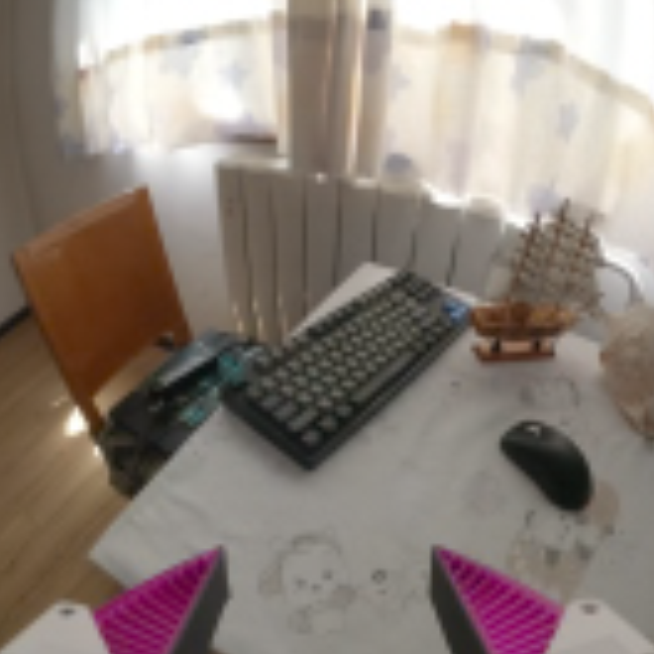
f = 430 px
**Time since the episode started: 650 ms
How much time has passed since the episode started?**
650 ms have passed since the episode started.

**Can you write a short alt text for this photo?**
A robot gripper with pink-lined fingers reaches over a desk by a curtained window.

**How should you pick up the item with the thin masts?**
Gently, by its sturdy base.

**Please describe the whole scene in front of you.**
A table with a pale, drawing-patterned cover holds a dark keyboard, a black computer mouse and a small wooden model ship. A brown-backed chair with dark items on its seat stands to the left. Behind the table are a white radiator and light curtains with sunlight coming through.

**depth of the white table located at 398,507
I need it in centimetres. No need to be exact. Format: JSON**
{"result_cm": 38}

**Depth of the wooden ship model located at 537,294 from the viewer? I need it in centimetres. No need to be exact. Format: JSON**
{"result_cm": 50}

